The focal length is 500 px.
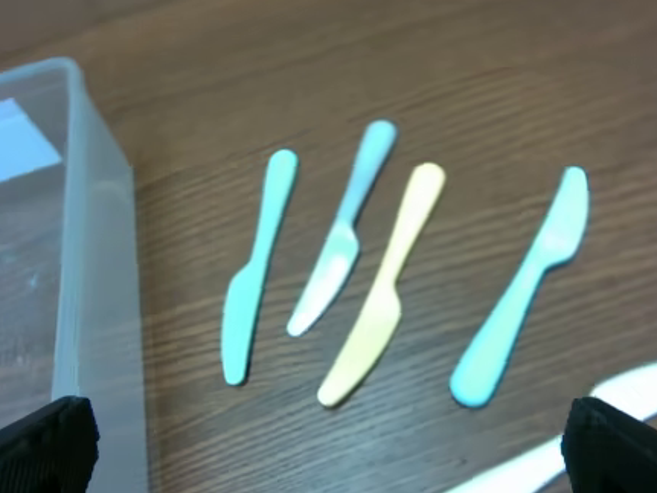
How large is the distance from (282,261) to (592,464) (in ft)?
0.836

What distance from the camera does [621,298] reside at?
0.909ft

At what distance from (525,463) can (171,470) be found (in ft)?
0.610

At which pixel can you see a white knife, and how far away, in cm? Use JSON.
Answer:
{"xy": [653, 386], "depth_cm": 25.1}

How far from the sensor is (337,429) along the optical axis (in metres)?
0.267

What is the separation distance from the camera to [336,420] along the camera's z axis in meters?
0.270

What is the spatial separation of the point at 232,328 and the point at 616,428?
25.1 centimetres

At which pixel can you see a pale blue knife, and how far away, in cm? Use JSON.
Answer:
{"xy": [342, 232], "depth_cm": 32.9}

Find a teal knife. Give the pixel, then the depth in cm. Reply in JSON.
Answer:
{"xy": [256, 269], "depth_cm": 32.7}

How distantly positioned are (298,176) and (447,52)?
0.166 m

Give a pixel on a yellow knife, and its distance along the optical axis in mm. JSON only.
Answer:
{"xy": [381, 283], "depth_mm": 306}

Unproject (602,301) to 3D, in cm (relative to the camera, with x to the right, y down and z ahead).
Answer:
(15.4, 3.1, 27.8)

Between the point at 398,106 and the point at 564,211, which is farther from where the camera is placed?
the point at 398,106

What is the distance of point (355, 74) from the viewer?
410mm

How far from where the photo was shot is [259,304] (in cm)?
31.4

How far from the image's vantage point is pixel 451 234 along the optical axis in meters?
0.317

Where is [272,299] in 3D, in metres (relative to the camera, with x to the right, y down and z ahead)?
(-0.036, 0.034, 0.315)

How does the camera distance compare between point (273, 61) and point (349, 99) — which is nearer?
point (349, 99)

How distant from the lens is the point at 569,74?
370mm

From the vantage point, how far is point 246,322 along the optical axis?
1.009 ft

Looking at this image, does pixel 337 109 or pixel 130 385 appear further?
pixel 337 109
